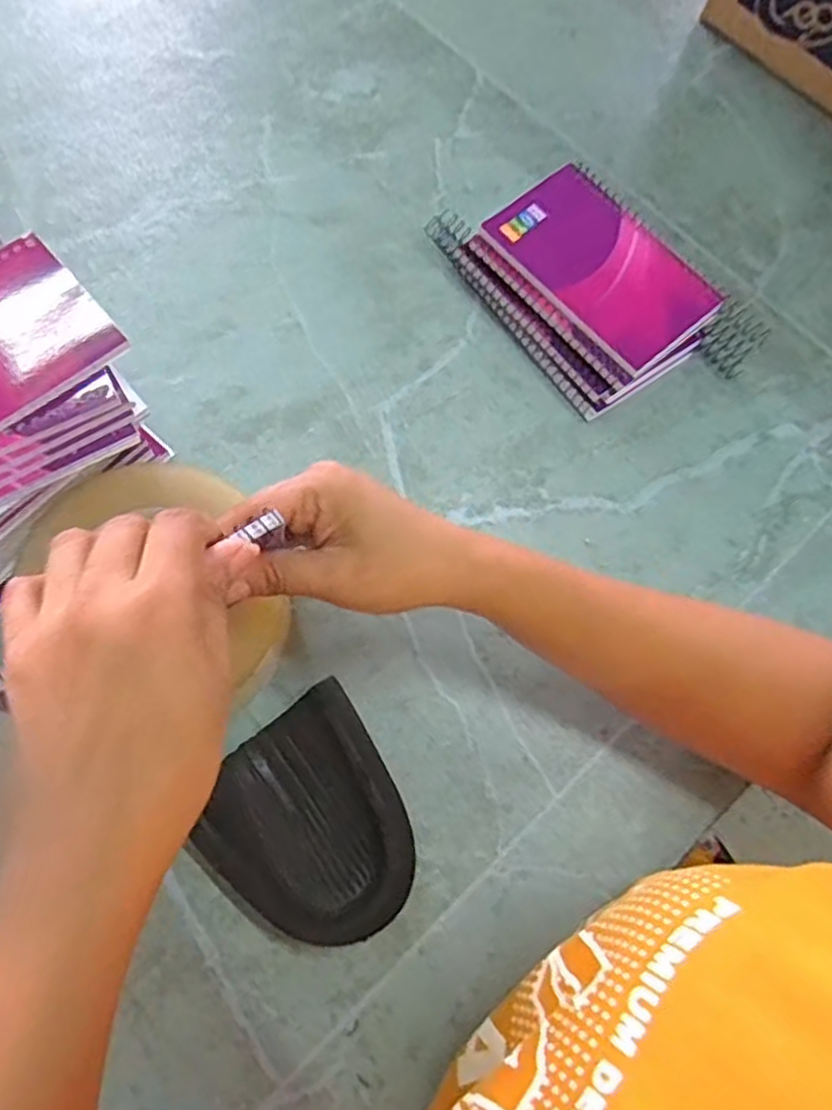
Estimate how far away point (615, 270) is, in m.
0.432
